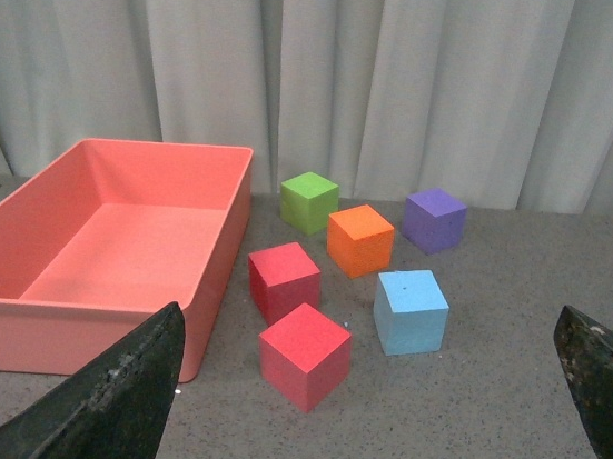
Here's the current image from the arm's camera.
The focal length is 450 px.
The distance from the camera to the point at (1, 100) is 70.2 centimetres.
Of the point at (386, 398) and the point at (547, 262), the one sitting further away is the point at (547, 262).
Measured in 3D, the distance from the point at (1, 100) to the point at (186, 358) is 57.1 centimetres.
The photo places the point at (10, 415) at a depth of 38.0 centimetres.
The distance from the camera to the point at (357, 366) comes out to 43.2 centimetres.
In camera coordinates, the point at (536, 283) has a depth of 55.1 centimetres.
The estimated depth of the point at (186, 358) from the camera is 39.1 centimetres.
